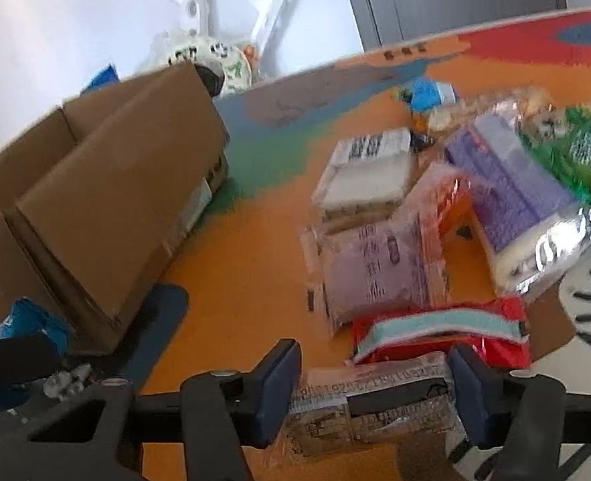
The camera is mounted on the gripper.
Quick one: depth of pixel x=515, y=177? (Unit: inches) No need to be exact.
Close to 8 inches.
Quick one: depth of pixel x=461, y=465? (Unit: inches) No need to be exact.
Close to 6 inches.
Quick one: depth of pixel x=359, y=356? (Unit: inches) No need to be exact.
Close to 7 inches.
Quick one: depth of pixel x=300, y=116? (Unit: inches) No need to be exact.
Close to 19 inches.
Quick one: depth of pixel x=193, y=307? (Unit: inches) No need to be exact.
Close to 11 inches.
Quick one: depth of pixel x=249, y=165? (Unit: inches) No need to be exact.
Close to 16 inches.
